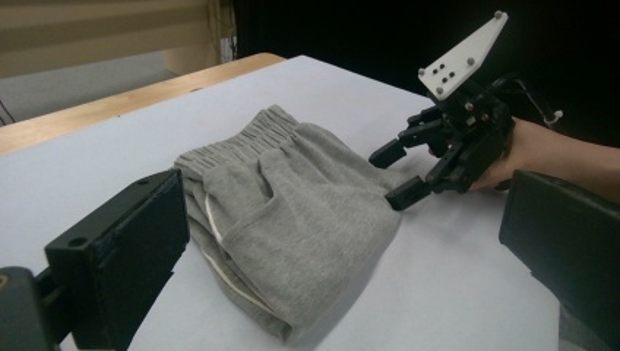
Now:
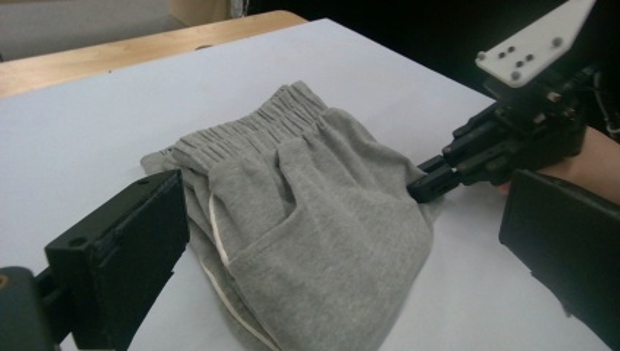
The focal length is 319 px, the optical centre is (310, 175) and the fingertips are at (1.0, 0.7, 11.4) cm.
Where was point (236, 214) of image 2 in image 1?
[225, 204]
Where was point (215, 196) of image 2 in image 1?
[210, 195]
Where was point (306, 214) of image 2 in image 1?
[283, 203]
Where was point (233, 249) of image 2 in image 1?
[225, 230]
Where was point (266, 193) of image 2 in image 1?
[249, 188]
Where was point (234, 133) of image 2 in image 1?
[223, 149]
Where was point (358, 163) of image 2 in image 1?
[329, 164]
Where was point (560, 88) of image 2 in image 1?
[475, 98]
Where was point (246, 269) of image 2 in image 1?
[235, 241]
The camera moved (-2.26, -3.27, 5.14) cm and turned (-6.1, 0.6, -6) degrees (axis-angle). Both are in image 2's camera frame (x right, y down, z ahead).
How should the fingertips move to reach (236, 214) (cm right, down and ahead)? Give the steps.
Same point in image 1: (225, 204)
Lens distortion: small
Without the rotation = (225, 204) rotated by (6.1, -0.6, 6) degrees = (221, 161)
Parallax in y = 161 − 214 = -53 px
Pixels from centre = 161 − 175 = -14 px
Depth = (focal length × move down − pixels from centre × move ahead) / parallax = (319 × (-3.27) − (-14) × 5.14) / (-53) = (-1043.13 − (-71.96)) / (-53) = -971.17 / (-53) = 18.3 cm
Right of the camera = (x − centre x) × depth / focal length = (236 − 310) × 18.3 / 319 = -4.2 cm
Down from the camera = (y − centre y) × depth / focal length = (214 − 175) × 18.3 / 319 = 2.2 cm
From the fingertips = (right, down, depth) − fingertips = (-4.2, 2.2, 18.3) − (1.0, 0.7, 11.4) = (-5.2, 1.5, 6.9) cm
If I closed now, would that point be between the fingertips? no
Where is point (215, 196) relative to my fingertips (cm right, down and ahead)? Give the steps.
Same point in image 1: (210, 195)
Lens distortion: small
Without the rotation = (210, 195) rotated by (6.1, -0.6, 6) degrees = (206, 150)
Parallax in y = 150 − 196 = -46 px
Pixels from centre = 150 − 175 = -25 px
Depth = (focal length × move down − pixels from centre × move ahead) / parallax = (319 × (-3.27) − (-25) × 5.14) / (-46) = (-1043.13 − (-128.5)) / (-46) = -914.63 / (-46) = 19.9 cm
Right of the camera = (x − centre x) × depth / focal length = (215 − 310) × 19.9 / 319 = -5.9 cm
Down from the camera = (y − centre y) × depth / focal length = (196 − 175) × 19.9 / 319 = 1.3 cm
From the fingertips = (right, down, depth) − fingertips = (-5.9, 1.3, 19.9) − (1.0, 0.7, 11.4) = (-6.9, 0.6, 8.5) cm
If I closed now, would that point be between the fingertips? no
